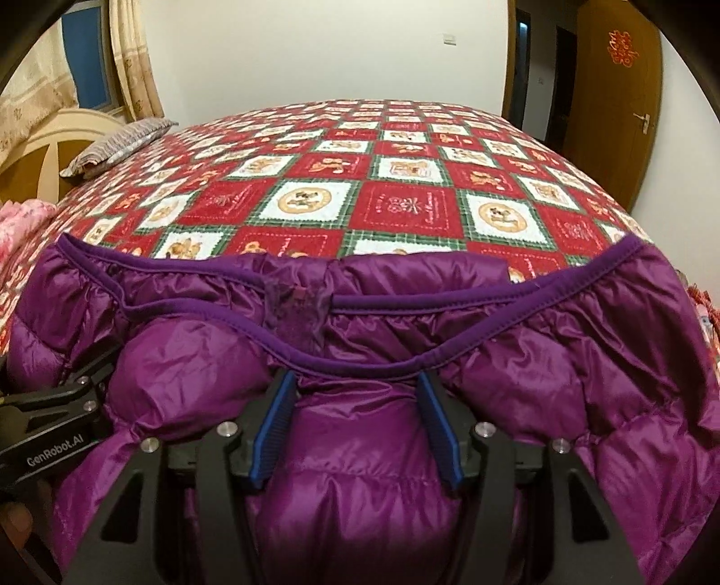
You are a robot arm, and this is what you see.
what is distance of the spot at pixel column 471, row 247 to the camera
198 millimetres
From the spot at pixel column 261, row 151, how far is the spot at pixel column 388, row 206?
284 millimetres
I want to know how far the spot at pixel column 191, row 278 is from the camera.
119 millimetres
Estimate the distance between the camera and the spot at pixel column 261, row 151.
384 millimetres
